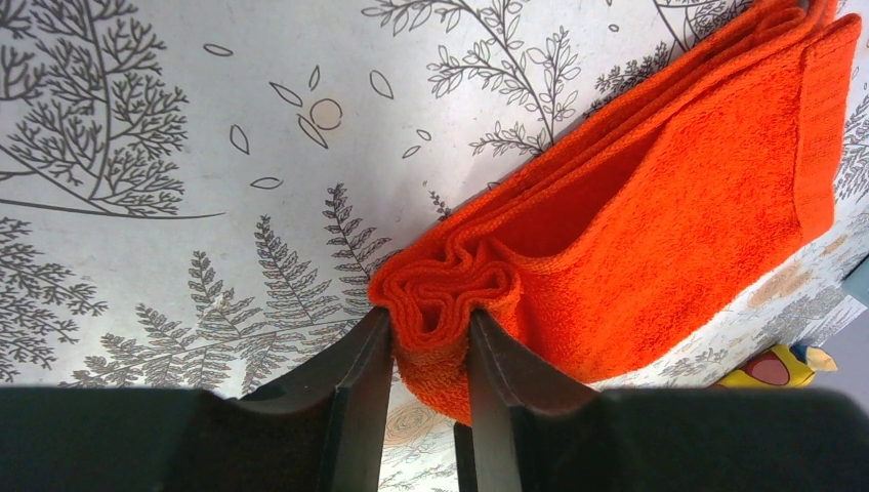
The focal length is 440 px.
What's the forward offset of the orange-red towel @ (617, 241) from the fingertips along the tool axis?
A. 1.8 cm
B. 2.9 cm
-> A
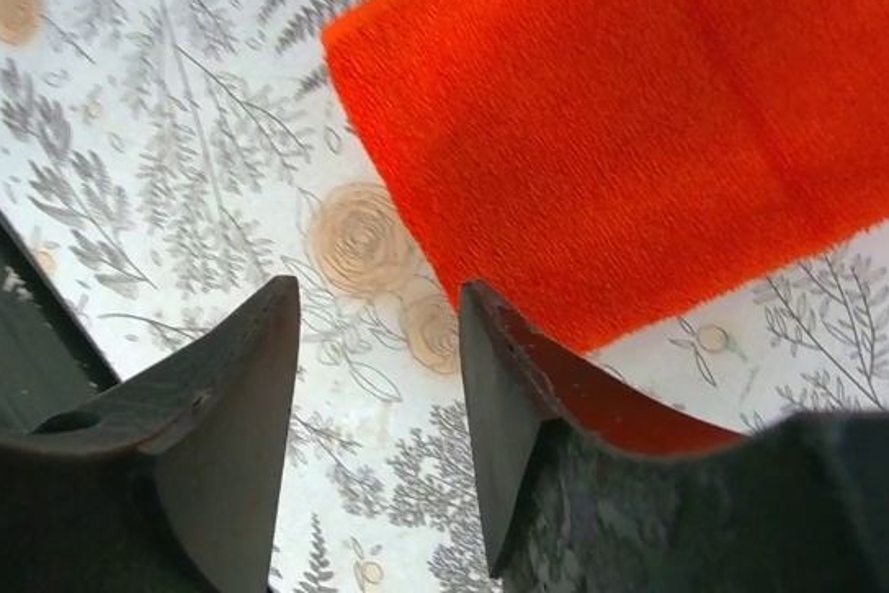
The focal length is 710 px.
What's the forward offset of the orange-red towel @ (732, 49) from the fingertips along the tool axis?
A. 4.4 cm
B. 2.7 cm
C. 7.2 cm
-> C
